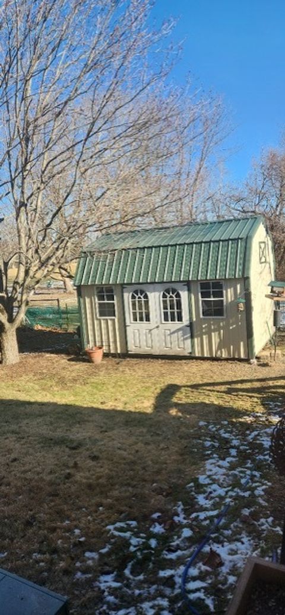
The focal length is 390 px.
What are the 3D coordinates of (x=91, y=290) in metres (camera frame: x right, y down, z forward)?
(-1.59, -0.54, 12.16)

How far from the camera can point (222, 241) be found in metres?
10.5

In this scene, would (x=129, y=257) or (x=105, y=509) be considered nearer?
(x=105, y=509)

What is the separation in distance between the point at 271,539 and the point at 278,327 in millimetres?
11015

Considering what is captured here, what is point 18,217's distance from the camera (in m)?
9.94

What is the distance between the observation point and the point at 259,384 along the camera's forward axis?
27.9 feet

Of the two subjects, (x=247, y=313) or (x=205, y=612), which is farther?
(x=247, y=313)

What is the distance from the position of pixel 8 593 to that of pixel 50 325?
16.5 metres

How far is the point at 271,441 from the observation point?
304 centimetres

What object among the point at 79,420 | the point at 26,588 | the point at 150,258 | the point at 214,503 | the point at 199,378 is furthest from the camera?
the point at 150,258

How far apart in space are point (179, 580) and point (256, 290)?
8.45m

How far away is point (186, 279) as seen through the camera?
34.7 feet

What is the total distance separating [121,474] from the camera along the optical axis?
4918mm

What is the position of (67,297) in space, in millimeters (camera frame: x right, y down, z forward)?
(-5036, -657, 26375)

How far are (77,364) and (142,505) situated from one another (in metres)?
7.52

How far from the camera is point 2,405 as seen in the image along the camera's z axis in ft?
26.1

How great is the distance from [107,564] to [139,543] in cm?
37

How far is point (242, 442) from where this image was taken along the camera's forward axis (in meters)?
5.68

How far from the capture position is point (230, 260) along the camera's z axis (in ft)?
33.5

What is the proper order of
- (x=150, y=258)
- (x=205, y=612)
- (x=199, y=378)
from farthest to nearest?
(x=150, y=258)
(x=199, y=378)
(x=205, y=612)

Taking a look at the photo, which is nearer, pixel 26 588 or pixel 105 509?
pixel 26 588

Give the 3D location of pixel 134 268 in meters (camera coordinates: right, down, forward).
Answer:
(-0.23, -1.13, 11.43)

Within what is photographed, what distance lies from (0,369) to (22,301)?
6.59 feet
